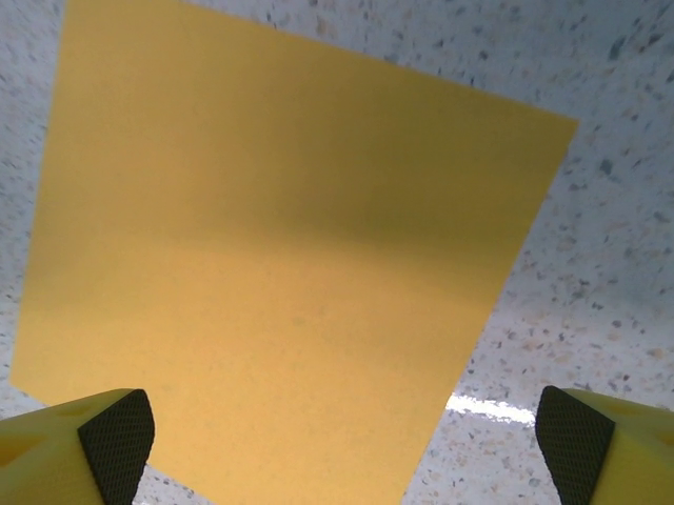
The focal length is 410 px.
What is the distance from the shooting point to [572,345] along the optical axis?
129 millimetres

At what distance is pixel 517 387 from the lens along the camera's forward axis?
0.14 m

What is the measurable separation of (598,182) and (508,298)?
0.04 m

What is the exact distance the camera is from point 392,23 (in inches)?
5.05

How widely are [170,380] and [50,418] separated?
0.10 metres

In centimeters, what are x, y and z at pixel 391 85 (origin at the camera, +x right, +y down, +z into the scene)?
(1.7, -5.5, 13.1)

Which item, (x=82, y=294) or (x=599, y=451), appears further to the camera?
(x=82, y=294)

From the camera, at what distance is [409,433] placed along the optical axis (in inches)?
5.86

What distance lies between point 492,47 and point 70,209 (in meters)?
0.17

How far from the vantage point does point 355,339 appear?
5.86 inches

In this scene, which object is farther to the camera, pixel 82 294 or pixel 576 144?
pixel 82 294

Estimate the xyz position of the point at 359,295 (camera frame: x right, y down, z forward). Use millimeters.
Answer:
(7, 14, 146)

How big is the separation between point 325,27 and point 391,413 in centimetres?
13.5

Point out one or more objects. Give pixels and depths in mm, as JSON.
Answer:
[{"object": "sheet", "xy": [274, 263], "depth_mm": 153}]

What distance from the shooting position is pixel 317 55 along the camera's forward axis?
136mm

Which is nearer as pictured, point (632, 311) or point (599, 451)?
point (599, 451)

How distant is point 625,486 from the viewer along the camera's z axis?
0.07 m

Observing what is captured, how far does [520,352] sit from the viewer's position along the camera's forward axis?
134 millimetres
